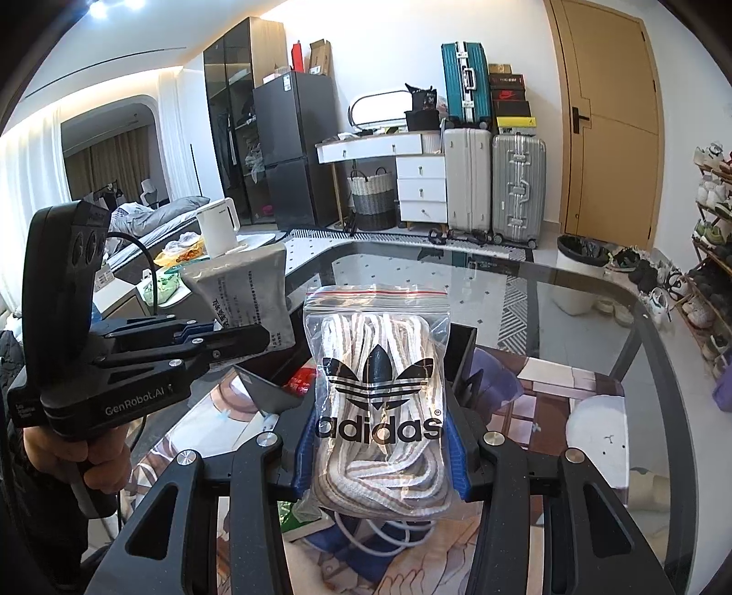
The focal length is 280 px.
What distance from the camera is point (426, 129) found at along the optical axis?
1.542 meters

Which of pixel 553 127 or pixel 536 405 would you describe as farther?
pixel 553 127

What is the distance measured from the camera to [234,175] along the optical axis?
7.727 ft

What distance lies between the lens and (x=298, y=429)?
0.084 metres

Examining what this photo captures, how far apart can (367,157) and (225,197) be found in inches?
70.71

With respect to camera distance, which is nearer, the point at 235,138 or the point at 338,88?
the point at 338,88

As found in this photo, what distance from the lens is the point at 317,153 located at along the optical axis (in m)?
1.886

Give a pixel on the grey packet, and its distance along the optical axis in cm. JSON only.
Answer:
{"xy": [247, 293], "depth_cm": 15.8}

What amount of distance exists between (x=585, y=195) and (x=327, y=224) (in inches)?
85.61

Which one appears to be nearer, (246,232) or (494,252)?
(494,252)

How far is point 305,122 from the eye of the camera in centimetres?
177.9

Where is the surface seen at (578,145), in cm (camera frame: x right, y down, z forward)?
(148.1, -127.6, 139.8)

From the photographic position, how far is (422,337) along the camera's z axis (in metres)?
0.123

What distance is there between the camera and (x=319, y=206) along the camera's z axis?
2.176 metres

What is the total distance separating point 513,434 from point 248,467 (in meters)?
0.225

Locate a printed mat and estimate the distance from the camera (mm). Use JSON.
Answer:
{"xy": [572, 380], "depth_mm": 249}

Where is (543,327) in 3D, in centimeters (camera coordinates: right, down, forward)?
(22.9, 1.4, 34.7)

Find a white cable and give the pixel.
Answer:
(370,551)

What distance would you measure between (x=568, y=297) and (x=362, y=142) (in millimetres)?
1818

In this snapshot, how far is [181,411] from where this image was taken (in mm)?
262
